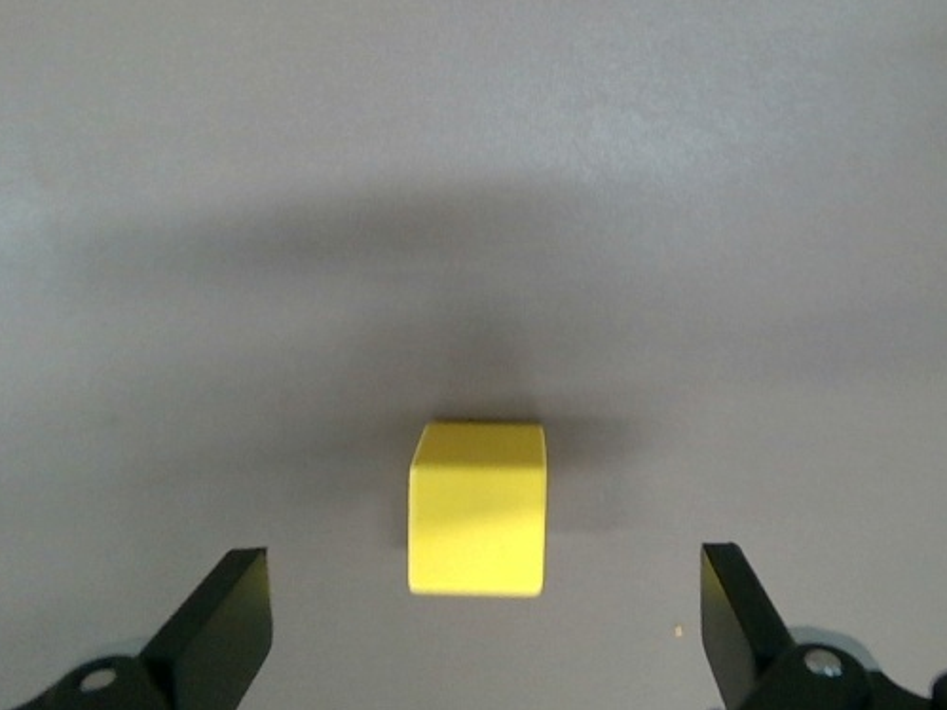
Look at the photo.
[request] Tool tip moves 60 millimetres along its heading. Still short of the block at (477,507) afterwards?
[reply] yes
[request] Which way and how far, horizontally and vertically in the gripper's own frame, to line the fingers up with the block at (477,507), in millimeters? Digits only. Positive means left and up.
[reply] 9, -29
